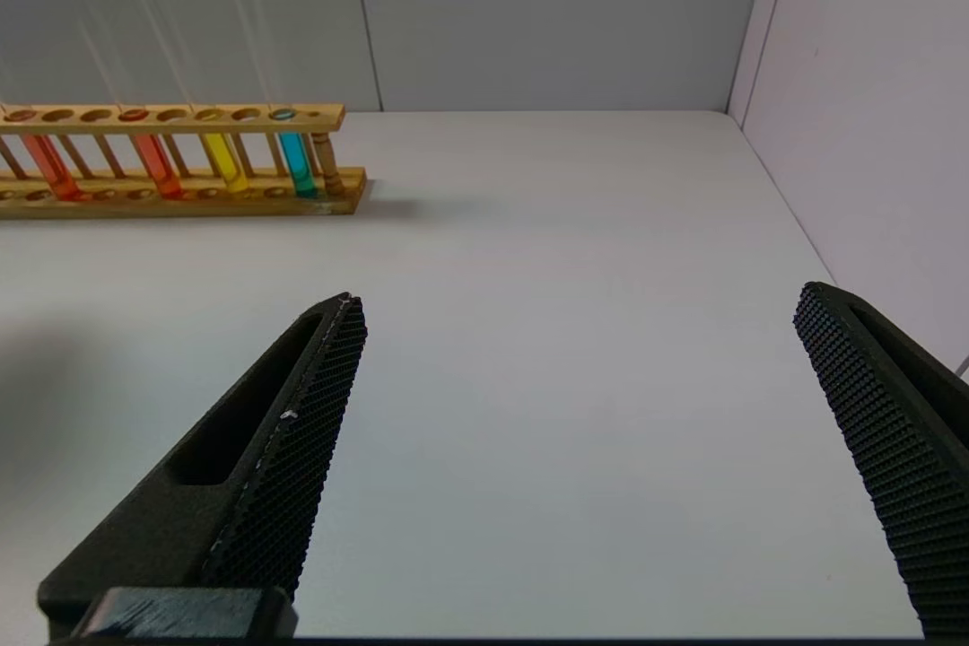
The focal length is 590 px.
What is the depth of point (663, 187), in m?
0.589
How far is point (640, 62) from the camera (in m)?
0.709
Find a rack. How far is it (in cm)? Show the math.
Position in the image: (155, 201)
Edge pixels: (162, 104), (162, 217)
Size in pixels = 217 − 104 = 113 px
Actual size ≈ 9.4 cm
Distance = focal length × actual size / size in pixels = 590 × 9.4 / 113 = 49.1 cm
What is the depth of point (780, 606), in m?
0.260
